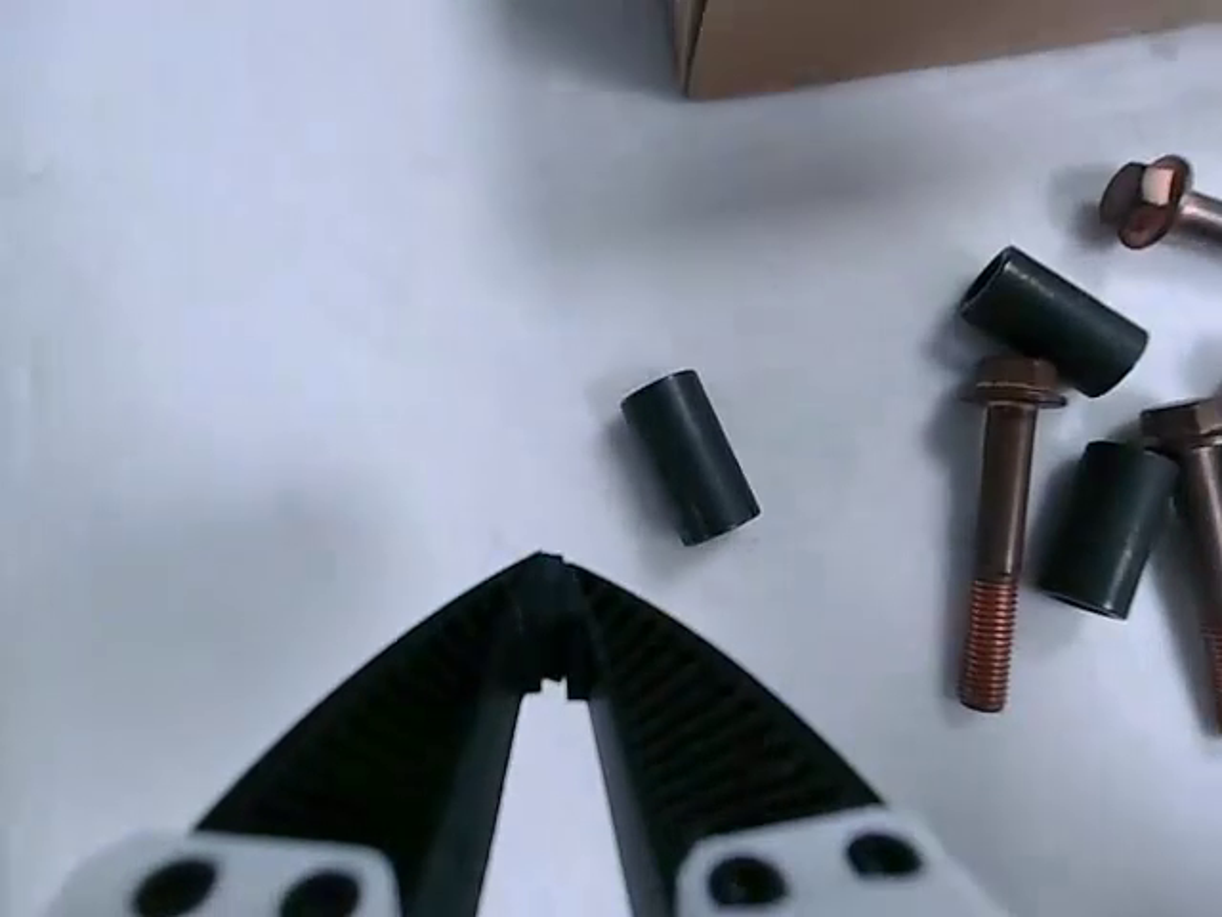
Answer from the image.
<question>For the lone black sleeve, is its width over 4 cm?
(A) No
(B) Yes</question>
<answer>A</answer>
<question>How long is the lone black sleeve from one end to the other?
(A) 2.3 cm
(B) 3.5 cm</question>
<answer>B</answer>
